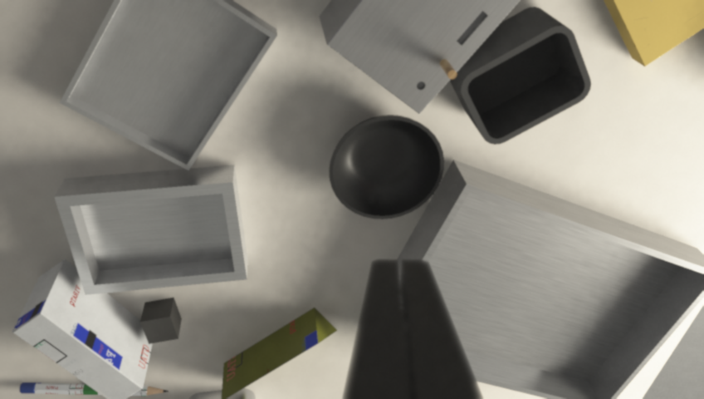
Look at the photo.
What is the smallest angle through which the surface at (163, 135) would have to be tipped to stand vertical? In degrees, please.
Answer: 90°.
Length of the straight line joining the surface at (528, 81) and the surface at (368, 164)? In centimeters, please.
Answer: 14 cm.
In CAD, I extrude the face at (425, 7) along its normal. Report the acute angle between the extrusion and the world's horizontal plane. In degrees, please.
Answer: 90°.
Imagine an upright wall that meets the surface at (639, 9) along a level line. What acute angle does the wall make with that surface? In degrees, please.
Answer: 90°.
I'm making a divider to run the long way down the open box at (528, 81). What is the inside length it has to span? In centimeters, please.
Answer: 7 cm.
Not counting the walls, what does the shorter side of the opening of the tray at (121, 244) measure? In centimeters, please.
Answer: 7 cm.
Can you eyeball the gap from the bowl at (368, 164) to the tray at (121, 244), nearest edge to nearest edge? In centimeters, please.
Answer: 7 cm.
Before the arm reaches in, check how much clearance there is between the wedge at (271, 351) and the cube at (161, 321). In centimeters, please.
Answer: 7 cm.
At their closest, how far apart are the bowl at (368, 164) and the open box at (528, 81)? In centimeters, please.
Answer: 3 cm.
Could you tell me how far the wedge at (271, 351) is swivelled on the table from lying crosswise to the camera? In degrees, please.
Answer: 34°.
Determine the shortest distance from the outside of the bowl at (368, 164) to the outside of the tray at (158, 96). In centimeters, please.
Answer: 8 cm.
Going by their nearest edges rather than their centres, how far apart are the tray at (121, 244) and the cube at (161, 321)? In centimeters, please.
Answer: 3 cm.
